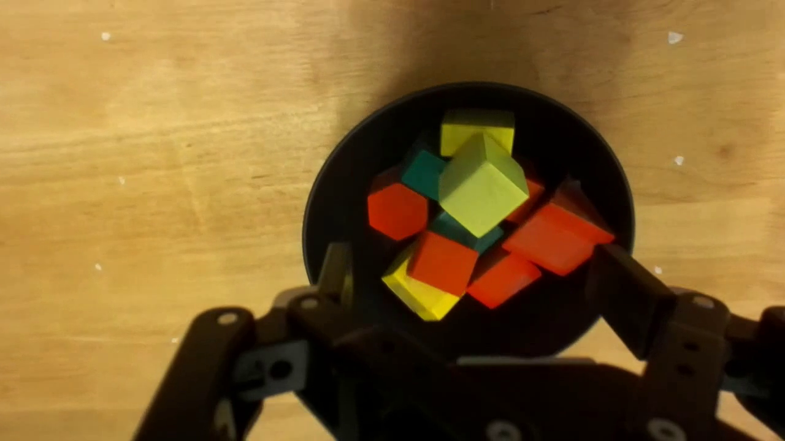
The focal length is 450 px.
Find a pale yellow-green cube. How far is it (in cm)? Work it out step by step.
Position in the image: (482, 186)
Edge pixels: (450, 215), (510, 155)
Span in pixels = sqrt((510 - 450)^2 + (215 - 155)^2) = 85 px
True span: about 4.3 cm
Depth = focal length * true span / span in pixels = 450 * 4.3 / 85 = 22.8 cm
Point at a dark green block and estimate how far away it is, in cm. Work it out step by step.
Position in the image: (424, 174)
Edge pixels: (416, 191), (436, 156)
Span in pixels = sqrt((436 - 416)^2 + (191 - 156)^2) = 40 px
True span: about 2.3 cm
Depth = focal length * true span / span in pixels = 450 * 2.3 / 40 = 25.9 cm
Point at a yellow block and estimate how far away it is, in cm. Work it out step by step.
Position in the image: (465, 131)
Edge pixels: (439, 133), (513, 130)
Span in pixels = sqrt((513 - 439)^2 + (133 - 130)^2) = 74 px
True span: about 3.7 cm
Depth = focal length * true span / span in pixels = 450 * 3.7 / 74 = 22.5 cm
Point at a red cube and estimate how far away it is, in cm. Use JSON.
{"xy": [444, 264], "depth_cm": 25.5}
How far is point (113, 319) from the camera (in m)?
0.34
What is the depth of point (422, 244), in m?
0.26
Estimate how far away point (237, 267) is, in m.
0.32
